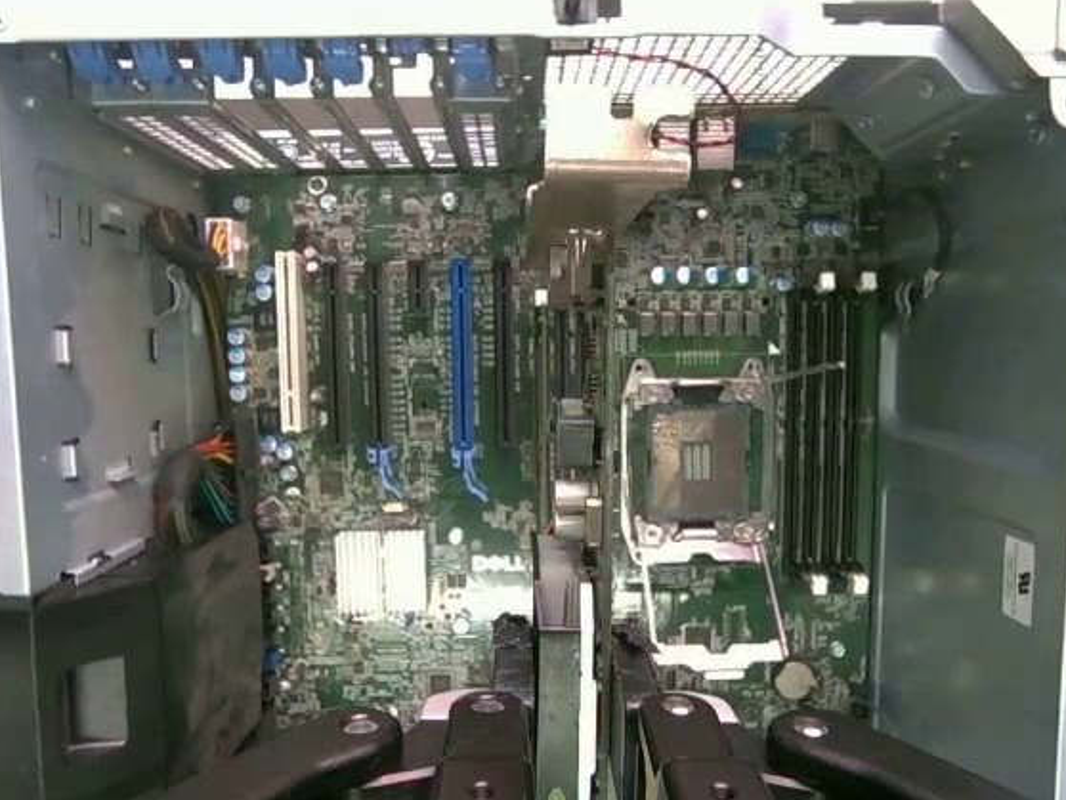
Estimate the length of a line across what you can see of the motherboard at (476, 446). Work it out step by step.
Actual size ~ 30.3 cm
Edge pixels: (261, 464), (872, 414)
Size in the image = sqrt((872 - 261)**2 + (464 - 414)**2) = 613 px
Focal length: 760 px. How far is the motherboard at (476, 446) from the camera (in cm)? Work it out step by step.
Distance from the camera = focal length * actual size / size in the image = 760 * 30.3 / 613 = 37.6 cm
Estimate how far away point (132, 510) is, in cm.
29.1
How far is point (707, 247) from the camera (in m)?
0.366
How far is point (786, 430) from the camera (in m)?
0.373
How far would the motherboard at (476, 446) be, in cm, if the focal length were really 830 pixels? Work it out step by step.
Distance from the camera = focal length * actual size / size in the image = 830 * 30.3 / 613 = 41.0 cm
